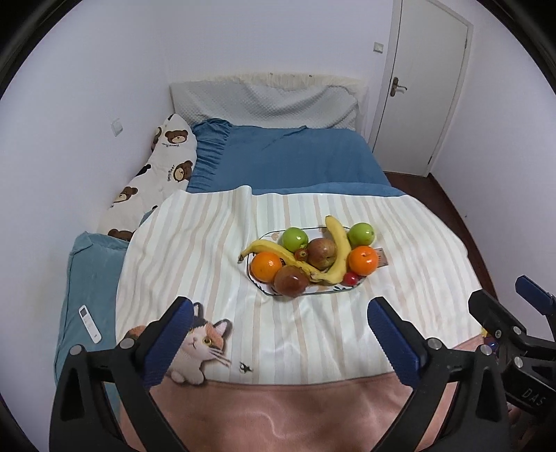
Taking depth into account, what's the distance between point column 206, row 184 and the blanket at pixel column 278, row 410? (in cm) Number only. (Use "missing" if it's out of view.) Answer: 106.8
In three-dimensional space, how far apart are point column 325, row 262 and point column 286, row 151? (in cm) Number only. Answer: 102.8
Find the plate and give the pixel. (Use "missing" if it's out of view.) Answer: column 326, row 289
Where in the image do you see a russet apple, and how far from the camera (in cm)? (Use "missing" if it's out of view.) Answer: column 321, row 252, 41.0 centimeters
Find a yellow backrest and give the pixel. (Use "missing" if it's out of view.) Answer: missing
